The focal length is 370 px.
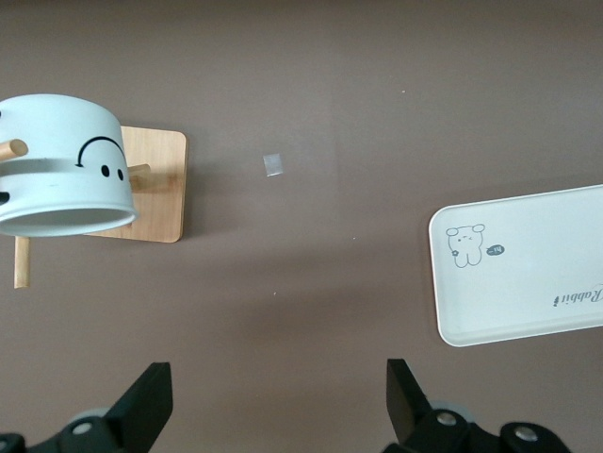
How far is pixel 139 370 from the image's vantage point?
559 millimetres

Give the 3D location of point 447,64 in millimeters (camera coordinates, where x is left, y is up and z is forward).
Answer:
(-206, 240, 524)

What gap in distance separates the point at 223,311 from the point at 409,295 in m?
0.284

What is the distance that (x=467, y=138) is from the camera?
1.756 feet

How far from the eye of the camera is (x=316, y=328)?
0.559 metres

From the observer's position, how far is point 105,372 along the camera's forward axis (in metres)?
0.558

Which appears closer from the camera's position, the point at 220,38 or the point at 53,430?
the point at 220,38

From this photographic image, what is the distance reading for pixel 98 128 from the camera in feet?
0.893

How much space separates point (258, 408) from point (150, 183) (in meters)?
0.380

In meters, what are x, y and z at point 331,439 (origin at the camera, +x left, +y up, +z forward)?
(-0.043, -0.333, 0.578)

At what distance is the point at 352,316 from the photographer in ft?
1.832

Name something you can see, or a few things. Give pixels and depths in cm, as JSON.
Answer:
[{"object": "small pale scrap", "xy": [271, 165], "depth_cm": 53.3}, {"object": "rack", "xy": [162, 203], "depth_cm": 52.6}]

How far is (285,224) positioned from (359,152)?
0.493ft

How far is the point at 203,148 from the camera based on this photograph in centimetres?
52.8

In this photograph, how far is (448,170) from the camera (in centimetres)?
53.9

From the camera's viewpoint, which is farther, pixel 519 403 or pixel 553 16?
pixel 519 403

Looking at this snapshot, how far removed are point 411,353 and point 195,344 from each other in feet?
1.095
